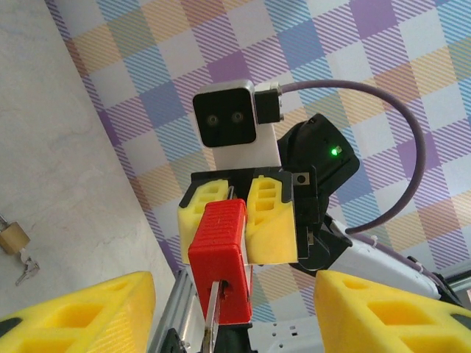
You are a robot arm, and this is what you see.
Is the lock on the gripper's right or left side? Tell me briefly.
Left, as far as I can tell.
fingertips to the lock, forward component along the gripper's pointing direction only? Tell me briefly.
Around 15.6 cm forward.
